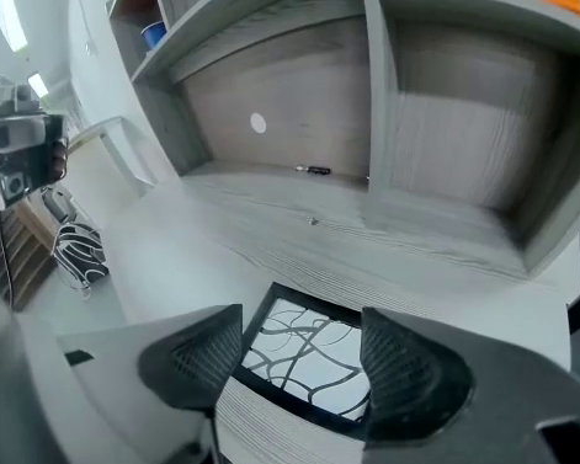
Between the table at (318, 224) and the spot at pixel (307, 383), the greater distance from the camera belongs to the table at (318, 224).
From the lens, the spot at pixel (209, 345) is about 68 mm away.
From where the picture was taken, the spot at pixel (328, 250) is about 253 mm away.
